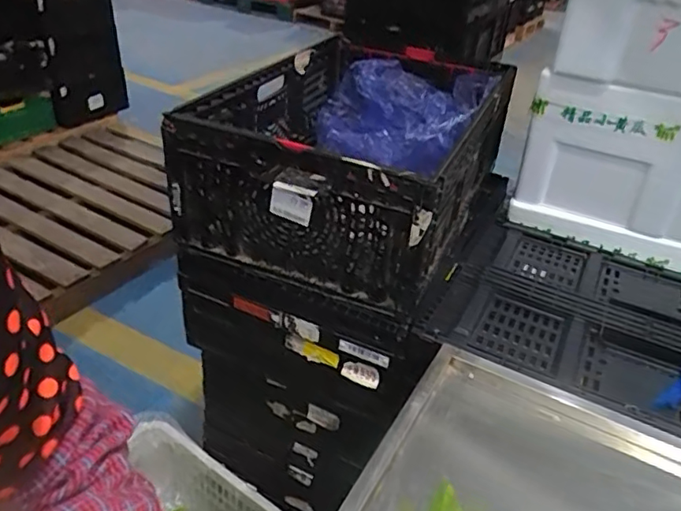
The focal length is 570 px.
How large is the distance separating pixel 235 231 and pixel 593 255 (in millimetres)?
614

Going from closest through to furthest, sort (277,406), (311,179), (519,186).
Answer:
(311,179)
(277,406)
(519,186)

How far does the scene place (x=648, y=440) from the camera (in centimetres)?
63.5

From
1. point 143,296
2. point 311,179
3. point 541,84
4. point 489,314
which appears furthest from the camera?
point 143,296

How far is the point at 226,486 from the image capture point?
1.15 m

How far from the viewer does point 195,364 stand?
6.464 feet

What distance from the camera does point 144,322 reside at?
2185 mm

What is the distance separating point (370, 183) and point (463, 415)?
1.014 feet

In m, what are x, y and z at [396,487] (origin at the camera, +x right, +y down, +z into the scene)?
(0.058, 0.239, 0.587)

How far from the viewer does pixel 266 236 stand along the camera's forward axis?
835 millimetres

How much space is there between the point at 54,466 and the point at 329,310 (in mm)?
529

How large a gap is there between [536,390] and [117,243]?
76.34 inches

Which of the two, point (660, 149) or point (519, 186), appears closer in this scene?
point (660, 149)

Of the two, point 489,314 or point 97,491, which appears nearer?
point 97,491

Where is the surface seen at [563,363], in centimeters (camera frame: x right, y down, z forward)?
(30.4, 14.7, 76.5)

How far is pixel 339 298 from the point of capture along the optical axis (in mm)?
826

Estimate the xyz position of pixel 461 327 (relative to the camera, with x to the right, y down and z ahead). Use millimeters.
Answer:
(170, 102, 798)

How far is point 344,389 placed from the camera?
887mm

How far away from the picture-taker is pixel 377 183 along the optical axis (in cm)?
70.6

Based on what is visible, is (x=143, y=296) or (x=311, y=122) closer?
(x=311, y=122)

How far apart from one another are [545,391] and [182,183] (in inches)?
22.56

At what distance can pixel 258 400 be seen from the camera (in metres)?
1.04

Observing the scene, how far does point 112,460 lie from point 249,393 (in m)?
0.69
